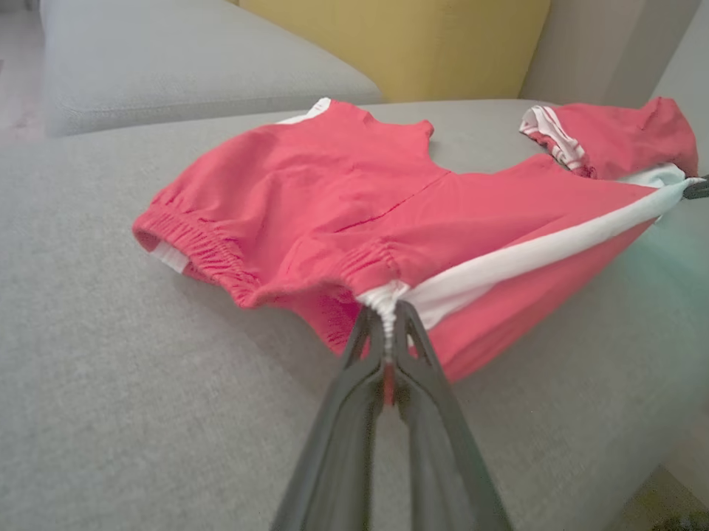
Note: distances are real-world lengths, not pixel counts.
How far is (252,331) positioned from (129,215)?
5.20 inches

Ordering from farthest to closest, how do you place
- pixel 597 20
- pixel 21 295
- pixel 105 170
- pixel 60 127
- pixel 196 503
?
pixel 597 20
pixel 60 127
pixel 105 170
pixel 21 295
pixel 196 503

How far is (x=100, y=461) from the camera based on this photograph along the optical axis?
146 mm

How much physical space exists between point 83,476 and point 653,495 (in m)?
0.73

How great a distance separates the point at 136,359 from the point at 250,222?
8.8 cm

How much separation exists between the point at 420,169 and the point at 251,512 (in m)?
0.27

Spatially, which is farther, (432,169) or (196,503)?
(432,169)

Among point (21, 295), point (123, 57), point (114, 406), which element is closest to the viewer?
point (114, 406)

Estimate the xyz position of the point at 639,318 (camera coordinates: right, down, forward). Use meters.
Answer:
(0.212, 0.039, 0.247)

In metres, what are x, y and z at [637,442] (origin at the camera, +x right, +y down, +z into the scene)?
(0.169, 0.106, 0.193)

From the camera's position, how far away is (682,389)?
8.71 inches

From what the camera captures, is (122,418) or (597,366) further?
(597,366)

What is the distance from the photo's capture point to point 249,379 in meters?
0.18

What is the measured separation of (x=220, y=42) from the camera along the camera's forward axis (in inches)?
27.55

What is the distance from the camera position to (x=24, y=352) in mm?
175

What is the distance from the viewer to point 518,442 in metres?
0.18

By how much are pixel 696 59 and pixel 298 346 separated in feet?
3.59

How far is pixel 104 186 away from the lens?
0.921ft

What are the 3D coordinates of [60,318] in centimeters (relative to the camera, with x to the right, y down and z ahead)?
(-14.9, 2.7, 19.0)

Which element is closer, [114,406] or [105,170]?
[114,406]

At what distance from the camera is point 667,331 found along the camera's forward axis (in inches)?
9.65

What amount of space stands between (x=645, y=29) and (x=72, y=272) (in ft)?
3.13

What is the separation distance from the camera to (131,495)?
140mm
